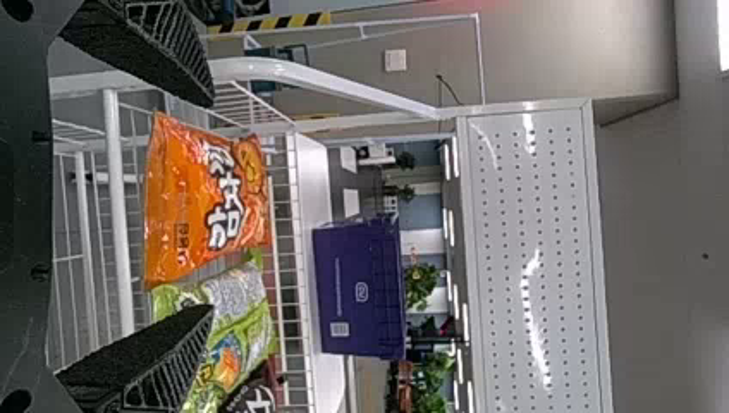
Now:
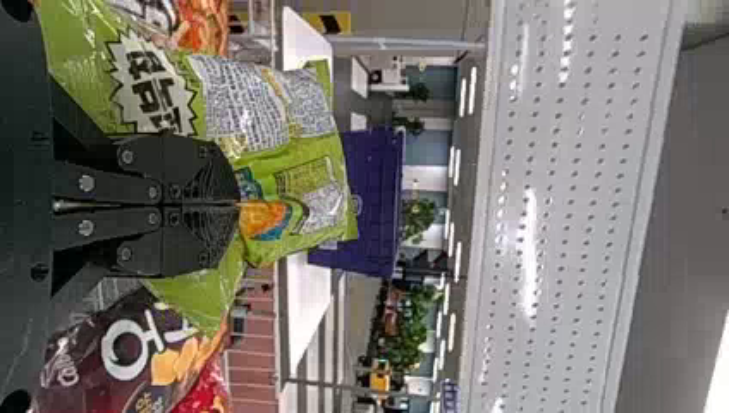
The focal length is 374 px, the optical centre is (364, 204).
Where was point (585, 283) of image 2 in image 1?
[567, 363]
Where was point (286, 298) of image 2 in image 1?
[307, 390]
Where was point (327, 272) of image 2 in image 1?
[340, 359]
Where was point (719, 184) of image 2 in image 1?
[694, 231]
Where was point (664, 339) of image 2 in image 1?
[685, 390]
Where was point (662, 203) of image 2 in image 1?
[649, 252]
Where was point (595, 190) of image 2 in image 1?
[560, 287]
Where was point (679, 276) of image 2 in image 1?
[682, 322]
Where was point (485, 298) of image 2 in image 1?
[489, 385]
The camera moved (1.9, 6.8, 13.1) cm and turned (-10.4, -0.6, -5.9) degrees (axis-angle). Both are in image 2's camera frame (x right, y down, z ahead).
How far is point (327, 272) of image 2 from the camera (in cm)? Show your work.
In image 1: (340, 359)
Lens distortion: small
Corrected for the turn = (340, 359) rotated by (10.4, 0.6, 5.9) degrees = (334, 281)
Parallax in y = 281 - 272 = 9 px, too small to triangulate
Estimated depth ~ 172.5 cm
